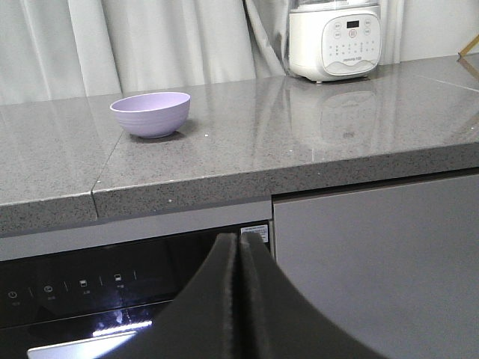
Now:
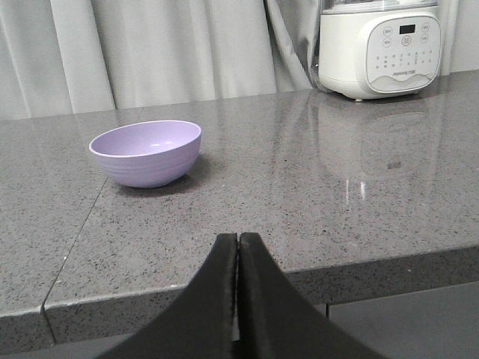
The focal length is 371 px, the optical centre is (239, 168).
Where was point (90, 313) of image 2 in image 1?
[120, 197]
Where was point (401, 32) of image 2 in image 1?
[348, 26]
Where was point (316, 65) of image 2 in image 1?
[288, 55]
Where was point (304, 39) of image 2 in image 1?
[278, 34]
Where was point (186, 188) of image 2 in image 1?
[179, 137]
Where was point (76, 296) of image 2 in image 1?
[111, 187]
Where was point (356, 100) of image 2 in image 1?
[317, 82]
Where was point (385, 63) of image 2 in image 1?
[337, 51]
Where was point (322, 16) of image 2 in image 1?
[290, 15]
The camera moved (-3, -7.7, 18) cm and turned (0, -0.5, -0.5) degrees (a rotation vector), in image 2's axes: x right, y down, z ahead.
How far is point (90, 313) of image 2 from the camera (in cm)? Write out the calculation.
Match in image 1: (120, 197)
Lens distortion: small
Without the rotation = (120, 197) rotated by (0, 0.5, 0.5) degrees = (123, 196)
Disparity in y = 196 − 313 = -117 px
Pixels from centre = 196 − 168 = 28 px
Depth = (focal length × move down − pixels from centre × move ahead) ÷ disparity = (371 × (-7.7) − 28 × 18) ÷ (-117) = (-2856.7 − 504) ÷ (-117) = -3360.7 ÷ (-117) = 28.7 cm
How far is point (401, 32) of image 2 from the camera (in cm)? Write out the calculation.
Match in image 1: (348, 26)
Lens distortion: small
Without the rotation = (348, 26) rotated by (0, 0.5, 0.5) degrees = (353, 27)
Disparity in x = 353 − 401 = -48 px
Pixels from centre = 353 − 239 = 114 px
Depth = (focal length × move right − pixels from centre × move ahead) ÷ disparity = (371 × (-3) − 114 × 18) ÷ (-48) = (-1113 − 2052) ÷ (-48) = -3165 ÷ (-48) = 65.9 cm
